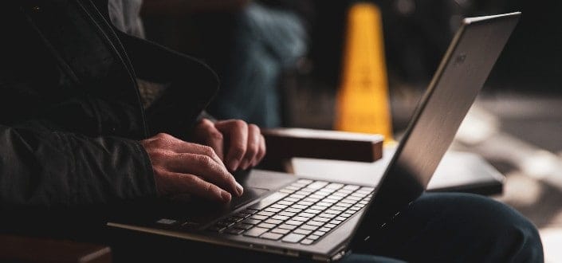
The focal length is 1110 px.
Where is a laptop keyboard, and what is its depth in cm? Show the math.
Position in the image: (298, 211)
Edge pixels: (207, 229), (371, 195)
Span in the image = sqrt((371 - 207)**2 + (229 - 195)**2) = 167 px
Physical span ~ 15.9 cm
Distance = focal length * physical span / span in the image = 1110 * 15.9 / 167 = 105.7 cm
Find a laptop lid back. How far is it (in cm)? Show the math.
Position in the image: (437, 118)
Edge pixels: (359, 249), (501, 14)
Span in the image = sqrt((501 - 359)**2 + (249 - 14)**2) = 275 px
Physical span ~ 24.2 cm
Distance = focal length * physical span / span in the image = 1110 * 24.2 / 275 = 97.7 cm
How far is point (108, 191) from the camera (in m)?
1.008
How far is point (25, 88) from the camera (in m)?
1.092
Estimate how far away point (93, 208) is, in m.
1.013
